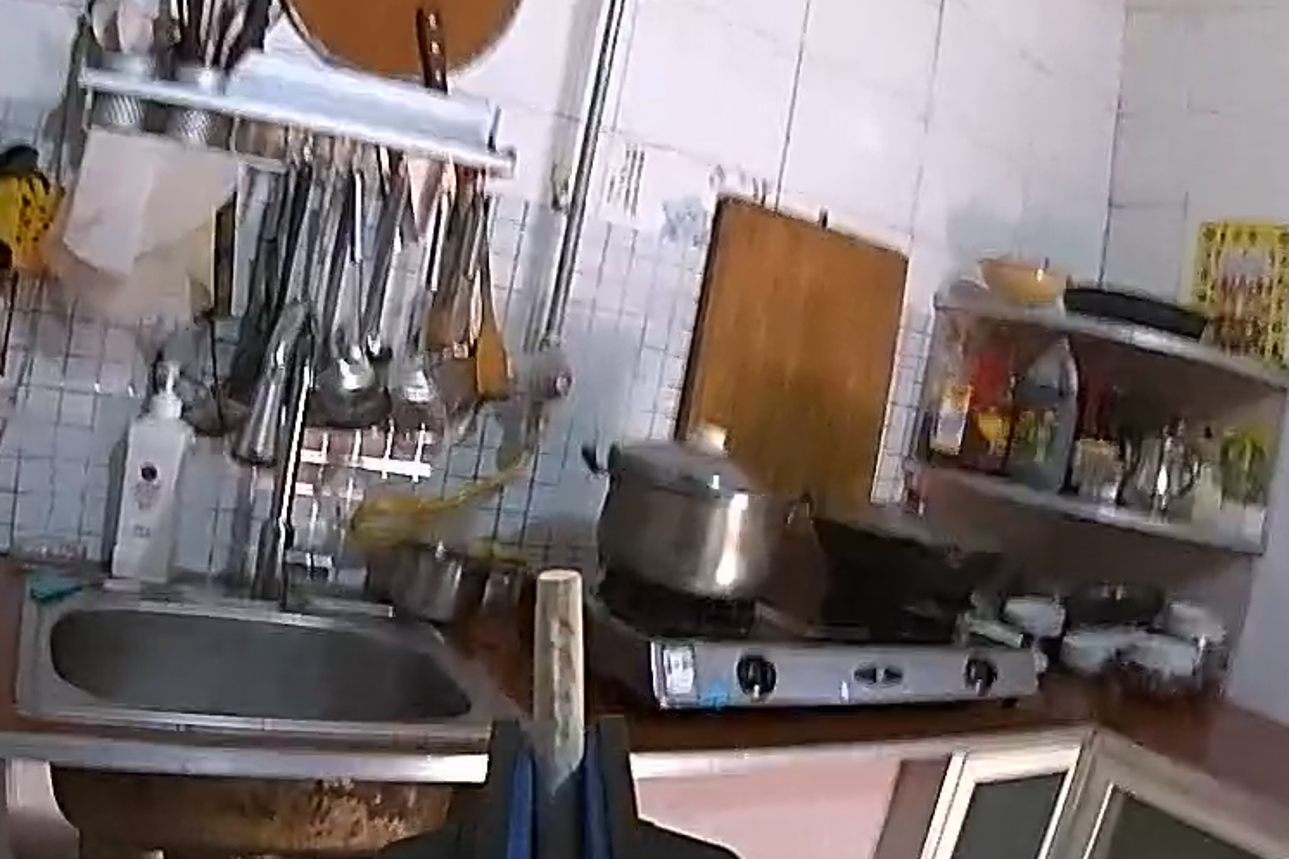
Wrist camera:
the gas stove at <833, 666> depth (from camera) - 4.2 feet.
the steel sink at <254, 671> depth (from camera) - 3.6 feet.
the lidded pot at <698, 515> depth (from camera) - 4.3 feet.
